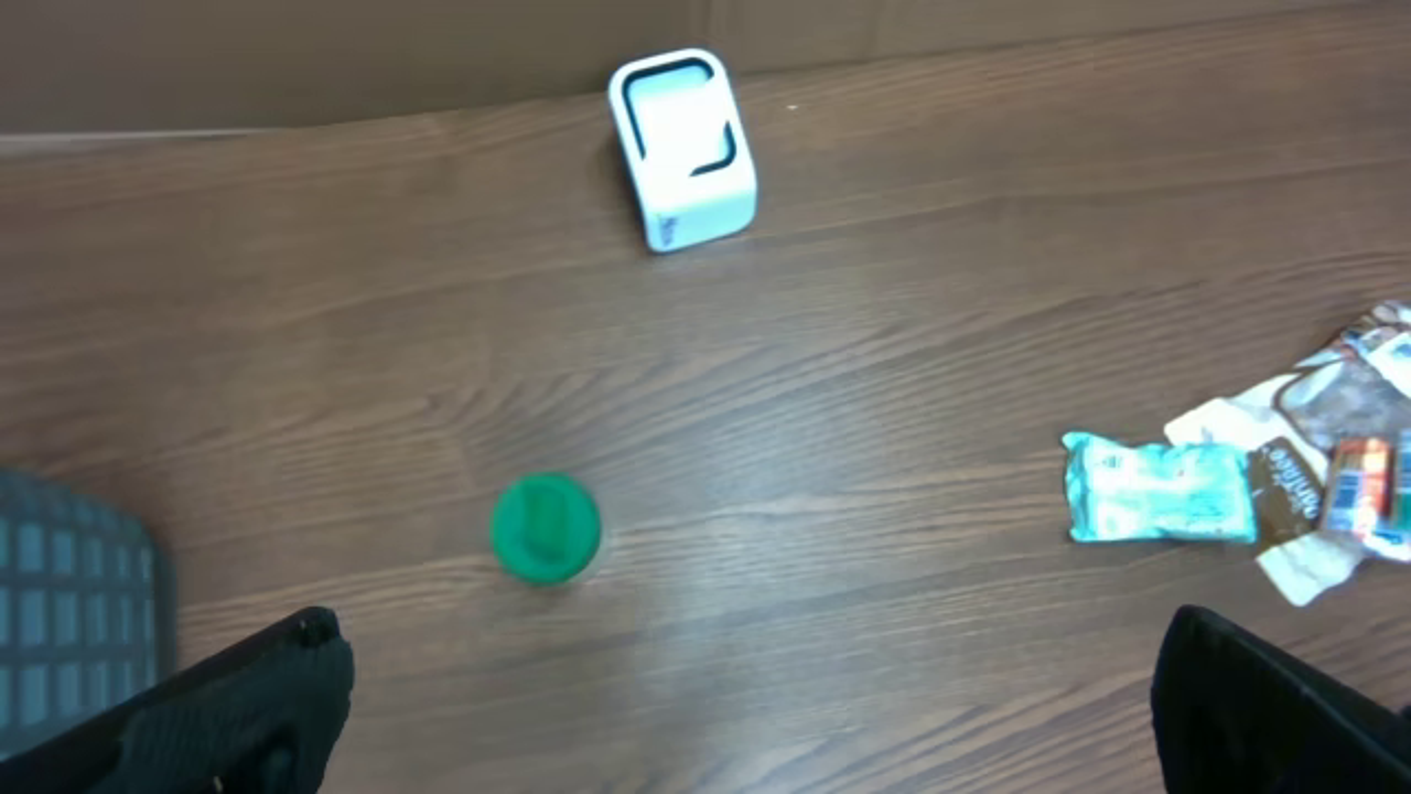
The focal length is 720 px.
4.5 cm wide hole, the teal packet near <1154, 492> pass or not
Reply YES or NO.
NO
